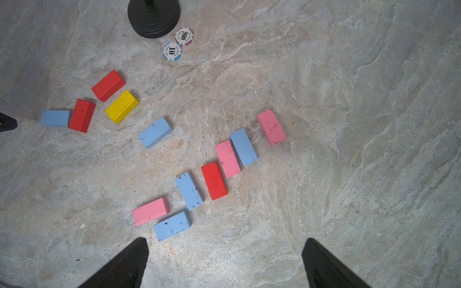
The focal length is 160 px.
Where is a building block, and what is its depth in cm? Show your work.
Pixel: (189, 190)
Opposite edges: (180, 175), (196, 206)
Size in the image = √((196 − 180)² + (206 − 175)²) = 35 px
Physical size ≈ 6.0 cm
Distance from the camera = focal length × physical size / size in the image = 160 × 6.0 / 35 = 27.4 cm
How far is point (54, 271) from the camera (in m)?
0.30
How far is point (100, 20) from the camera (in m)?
0.38
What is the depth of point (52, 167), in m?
0.34
